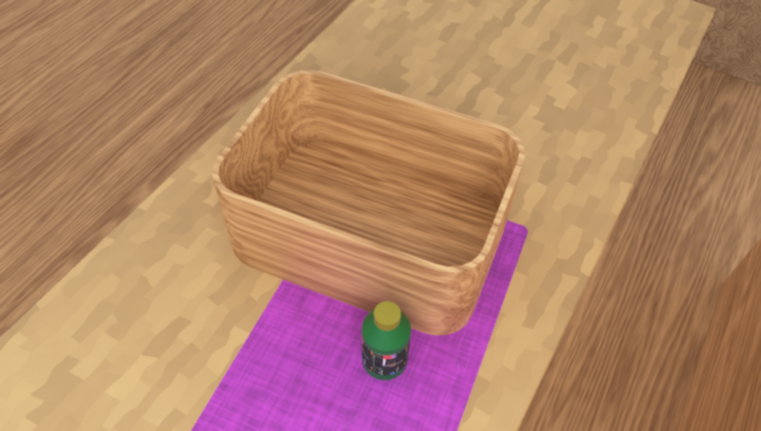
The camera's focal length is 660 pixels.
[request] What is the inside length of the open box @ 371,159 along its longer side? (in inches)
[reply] 13 in.
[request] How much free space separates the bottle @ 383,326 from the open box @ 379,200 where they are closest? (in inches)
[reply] 1 in.
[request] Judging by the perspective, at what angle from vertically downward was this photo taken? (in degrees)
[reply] 38°.
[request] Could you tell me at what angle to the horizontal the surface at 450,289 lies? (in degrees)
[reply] 90°.
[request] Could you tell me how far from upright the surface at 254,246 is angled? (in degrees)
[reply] 0°.
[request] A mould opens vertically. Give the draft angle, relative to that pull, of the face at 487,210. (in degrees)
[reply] 90°.
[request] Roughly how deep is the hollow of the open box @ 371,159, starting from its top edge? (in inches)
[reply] 6 in.
